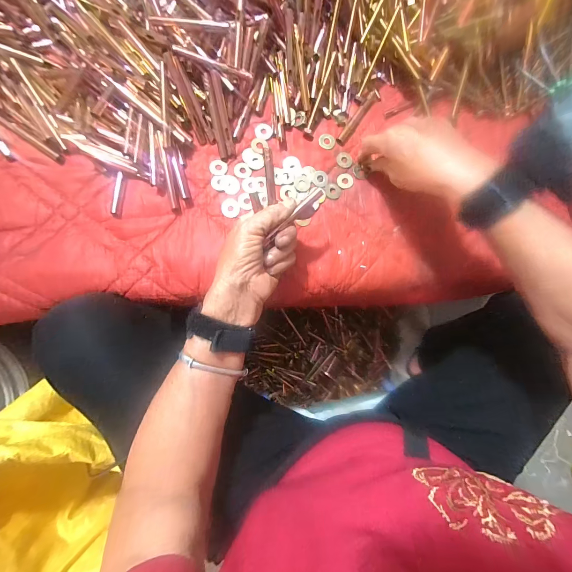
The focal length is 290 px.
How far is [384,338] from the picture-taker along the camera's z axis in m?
0.76

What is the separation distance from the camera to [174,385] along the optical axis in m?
0.28

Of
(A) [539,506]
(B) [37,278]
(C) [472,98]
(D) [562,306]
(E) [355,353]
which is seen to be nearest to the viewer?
(A) [539,506]

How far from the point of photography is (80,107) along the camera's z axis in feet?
1.14

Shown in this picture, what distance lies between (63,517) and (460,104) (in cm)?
88.6

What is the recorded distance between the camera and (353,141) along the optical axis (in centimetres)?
39.2

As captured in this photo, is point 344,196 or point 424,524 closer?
point 424,524

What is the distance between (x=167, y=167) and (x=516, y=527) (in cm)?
46.4

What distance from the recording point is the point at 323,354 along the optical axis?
67.4cm

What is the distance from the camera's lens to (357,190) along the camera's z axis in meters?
0.38

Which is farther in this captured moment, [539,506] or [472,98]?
[472,98]

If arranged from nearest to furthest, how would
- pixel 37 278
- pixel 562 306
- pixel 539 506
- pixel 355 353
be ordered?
1. pixel 539 506
2. pixel 562 306
3. pixel 37 278
4. pixel 355 353

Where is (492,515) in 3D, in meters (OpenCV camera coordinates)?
(0.153, 0.169, 0.203)

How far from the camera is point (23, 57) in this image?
35.4 cm

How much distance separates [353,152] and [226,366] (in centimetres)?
32.0

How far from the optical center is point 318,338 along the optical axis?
0.66 metres

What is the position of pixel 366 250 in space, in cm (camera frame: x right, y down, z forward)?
(10.7, -4.6, 37.1)

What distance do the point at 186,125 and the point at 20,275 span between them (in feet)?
0.82

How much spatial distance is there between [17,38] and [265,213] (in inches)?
14.39

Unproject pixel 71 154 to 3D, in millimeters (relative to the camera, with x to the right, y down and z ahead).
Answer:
(-253, -157, 365)

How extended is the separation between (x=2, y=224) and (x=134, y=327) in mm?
182

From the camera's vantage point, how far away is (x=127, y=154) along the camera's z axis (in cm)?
34.7

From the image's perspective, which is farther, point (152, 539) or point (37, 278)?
point (37, 278)
